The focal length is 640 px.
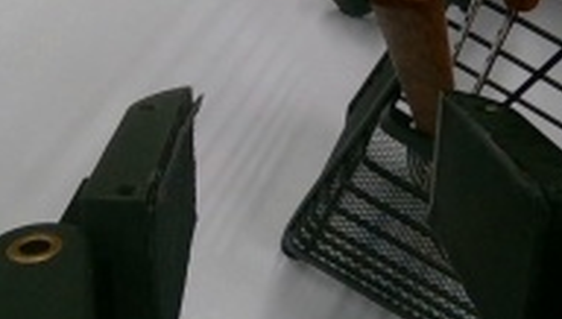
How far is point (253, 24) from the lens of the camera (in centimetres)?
31.4

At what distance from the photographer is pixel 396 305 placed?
0.265 meters

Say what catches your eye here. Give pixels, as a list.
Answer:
- single handle [411, 19]

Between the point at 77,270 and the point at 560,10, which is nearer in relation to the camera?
the point at 77,270

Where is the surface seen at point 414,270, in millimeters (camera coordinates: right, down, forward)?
(56, 47, 277)

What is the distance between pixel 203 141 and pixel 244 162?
20 millimetres

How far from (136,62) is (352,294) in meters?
0.141

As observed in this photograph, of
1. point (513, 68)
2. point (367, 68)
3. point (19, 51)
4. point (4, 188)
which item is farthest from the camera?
point (513, 68)

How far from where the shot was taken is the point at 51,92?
27.3 centimetres

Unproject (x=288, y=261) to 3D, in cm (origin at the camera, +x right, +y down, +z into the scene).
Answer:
(0.3, 4.2, 27.2)

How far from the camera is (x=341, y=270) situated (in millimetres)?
267

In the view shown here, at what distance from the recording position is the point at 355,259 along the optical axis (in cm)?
26.2

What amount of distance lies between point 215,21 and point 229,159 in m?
0.073

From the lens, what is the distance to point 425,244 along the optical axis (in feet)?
0.935

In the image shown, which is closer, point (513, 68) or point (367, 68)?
point (367, 68)

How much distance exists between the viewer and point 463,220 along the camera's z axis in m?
0.092

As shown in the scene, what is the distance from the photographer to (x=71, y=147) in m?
0.266

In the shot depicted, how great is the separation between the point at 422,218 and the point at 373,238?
0.026 meters
